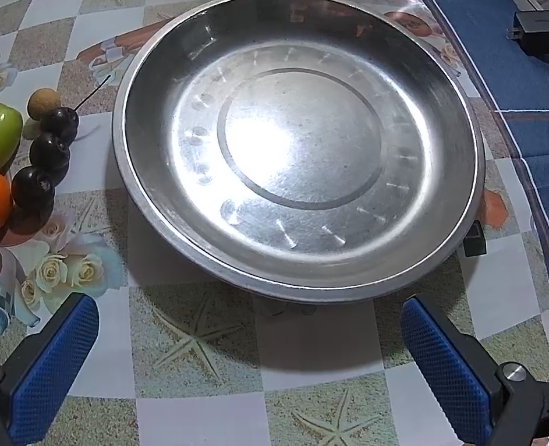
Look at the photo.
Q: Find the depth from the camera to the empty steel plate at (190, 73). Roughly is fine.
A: 0.23 meters
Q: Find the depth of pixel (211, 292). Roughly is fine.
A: 0.19 meters
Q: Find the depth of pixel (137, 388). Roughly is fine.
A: 0.16 meters
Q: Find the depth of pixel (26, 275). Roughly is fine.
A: 0.17 meters
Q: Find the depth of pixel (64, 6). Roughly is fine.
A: 0.26 meters
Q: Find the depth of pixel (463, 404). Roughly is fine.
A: 0.07 meters
